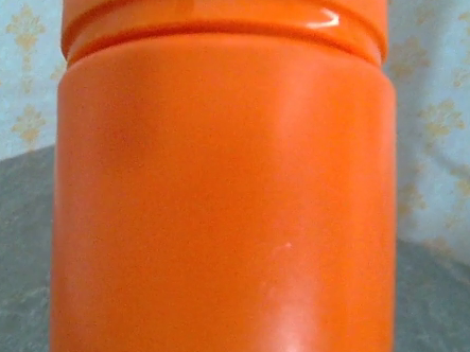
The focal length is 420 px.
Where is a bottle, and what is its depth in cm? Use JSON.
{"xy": [220, 227], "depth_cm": 5.0}
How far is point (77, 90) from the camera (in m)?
0.057
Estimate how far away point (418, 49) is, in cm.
53.8
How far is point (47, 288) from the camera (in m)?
0.354
